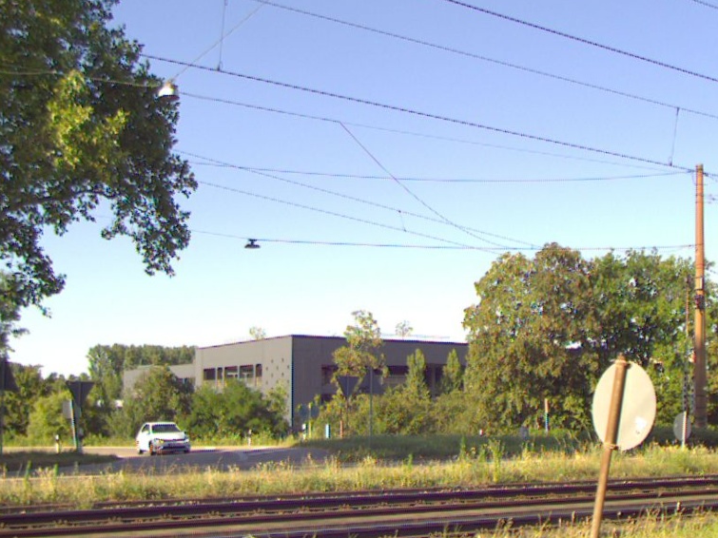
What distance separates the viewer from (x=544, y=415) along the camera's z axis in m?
56.3

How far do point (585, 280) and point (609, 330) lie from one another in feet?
11.9

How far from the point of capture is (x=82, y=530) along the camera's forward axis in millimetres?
9088

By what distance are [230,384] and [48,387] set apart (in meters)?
14.8

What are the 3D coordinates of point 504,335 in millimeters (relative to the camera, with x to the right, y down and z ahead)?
(8628, 3824, 55953)

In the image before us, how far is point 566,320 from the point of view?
5586cm

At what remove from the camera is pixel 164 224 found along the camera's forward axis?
32.1 metres

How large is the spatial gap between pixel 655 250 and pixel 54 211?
43.5 m

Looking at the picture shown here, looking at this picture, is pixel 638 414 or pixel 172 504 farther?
pixel 172 504

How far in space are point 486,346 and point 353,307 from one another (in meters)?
13.9

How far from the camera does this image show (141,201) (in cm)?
3155

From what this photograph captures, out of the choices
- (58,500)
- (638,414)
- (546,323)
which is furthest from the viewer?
(546,323)

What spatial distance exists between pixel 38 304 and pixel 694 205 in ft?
90.2

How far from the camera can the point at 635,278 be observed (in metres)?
61.8

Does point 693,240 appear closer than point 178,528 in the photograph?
No

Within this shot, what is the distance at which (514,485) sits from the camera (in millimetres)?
14955

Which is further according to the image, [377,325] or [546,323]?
[377,325]

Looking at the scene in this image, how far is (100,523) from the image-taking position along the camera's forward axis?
9841 mm

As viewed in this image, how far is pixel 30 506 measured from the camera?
11524 mm

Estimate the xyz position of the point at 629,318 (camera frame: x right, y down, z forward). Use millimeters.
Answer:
(17611, 3199, 61548)

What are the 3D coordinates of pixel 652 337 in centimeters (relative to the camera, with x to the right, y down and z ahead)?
(1810, 414, 5799)

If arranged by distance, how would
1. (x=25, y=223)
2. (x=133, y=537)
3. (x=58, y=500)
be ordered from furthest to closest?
(x=25, y=223), (x=58, y=500), (x=133, y=537)

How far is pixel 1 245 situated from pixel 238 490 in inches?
908
